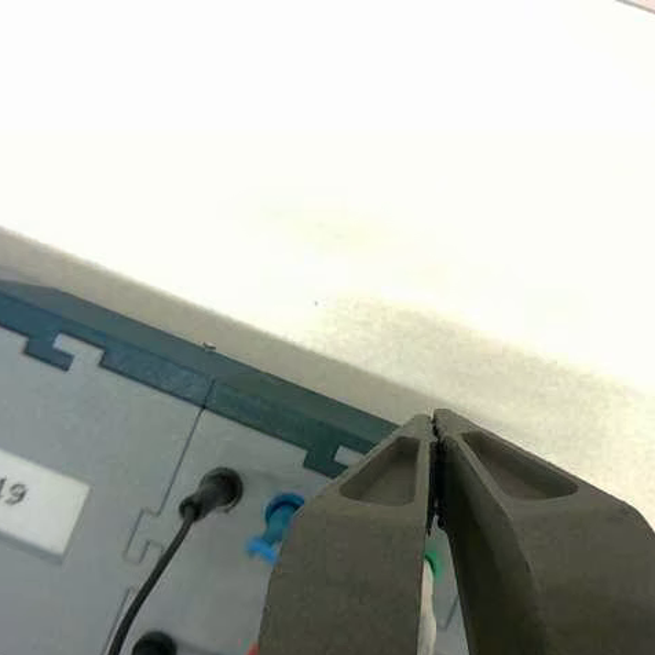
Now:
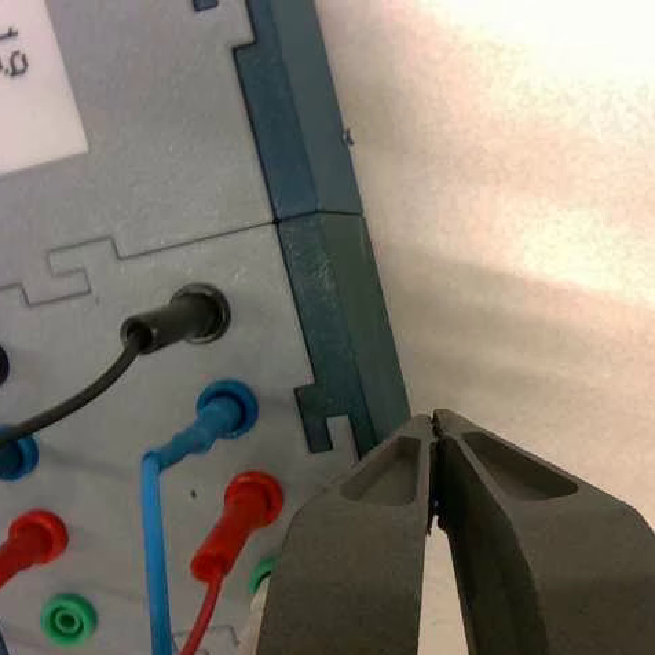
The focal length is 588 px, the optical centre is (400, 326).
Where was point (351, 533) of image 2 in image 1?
on the gripper
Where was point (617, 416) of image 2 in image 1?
out of view
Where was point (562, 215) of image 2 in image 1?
hidden
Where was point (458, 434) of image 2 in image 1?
on the gripper
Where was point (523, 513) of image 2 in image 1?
on the gripper
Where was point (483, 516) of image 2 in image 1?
on the gripper
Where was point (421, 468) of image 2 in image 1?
on the gripper
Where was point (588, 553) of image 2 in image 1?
on the gripper
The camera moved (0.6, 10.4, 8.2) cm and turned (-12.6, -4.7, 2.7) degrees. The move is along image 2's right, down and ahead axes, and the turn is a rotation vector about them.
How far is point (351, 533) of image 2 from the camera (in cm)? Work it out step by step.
In image 1: it moves with the camera, so can't triangulate
Depth ~ 7.7 cm
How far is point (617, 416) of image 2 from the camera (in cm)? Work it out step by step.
In image 1: out of view, so can't triangulate
Depth ~ 21.6 cm
